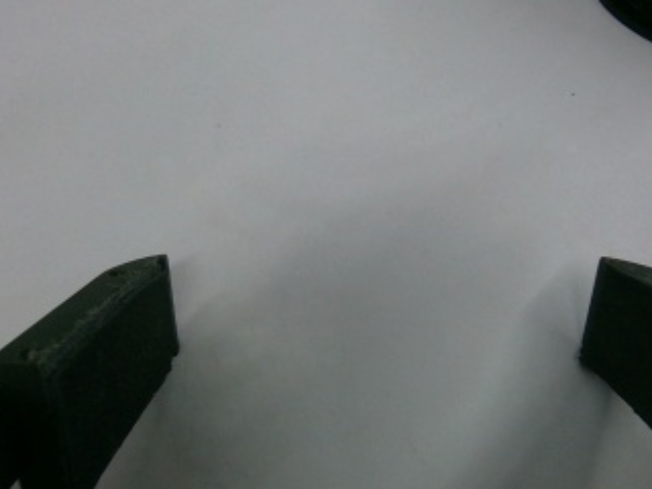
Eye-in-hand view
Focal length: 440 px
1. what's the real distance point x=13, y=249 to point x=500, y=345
0.123 m
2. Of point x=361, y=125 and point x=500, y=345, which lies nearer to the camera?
point x=500, y=345
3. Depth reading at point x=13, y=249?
0.115 m
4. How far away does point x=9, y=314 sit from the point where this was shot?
0.107 m
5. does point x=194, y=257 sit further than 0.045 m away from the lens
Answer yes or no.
yes
